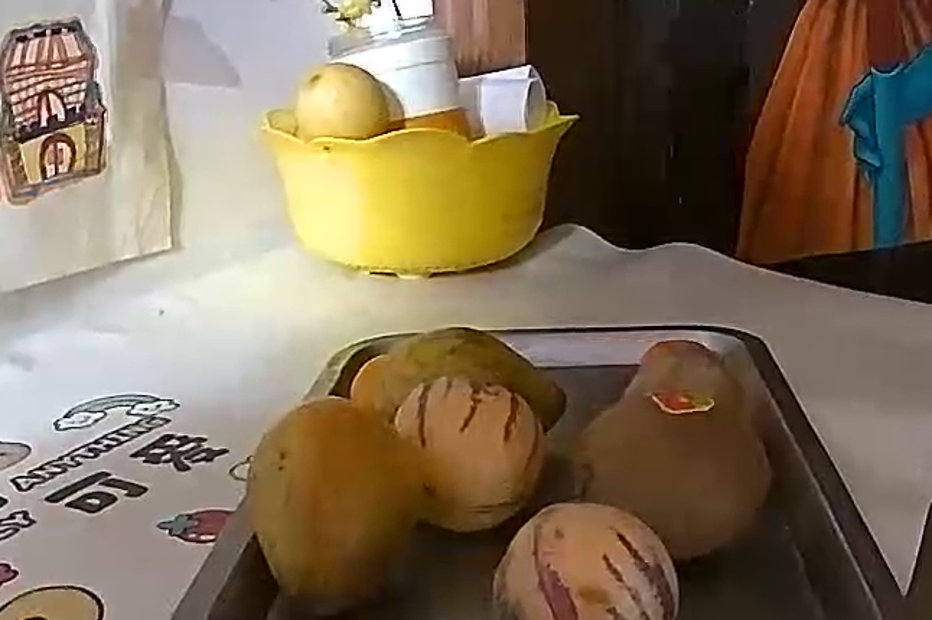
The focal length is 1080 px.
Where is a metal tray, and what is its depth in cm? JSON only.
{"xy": [833, 606], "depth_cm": 29.3}
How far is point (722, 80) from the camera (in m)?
0.951
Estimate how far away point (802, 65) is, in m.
1.001
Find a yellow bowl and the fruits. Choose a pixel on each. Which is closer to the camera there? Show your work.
Yellow bowl: at (414, 195), depth ≈ 62.4 cm
Fruits: at (587, 587), depth ≈ 25.5 cm
Comparison: 25.5 < 62.4
Closer: fruits
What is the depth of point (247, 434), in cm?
45.2
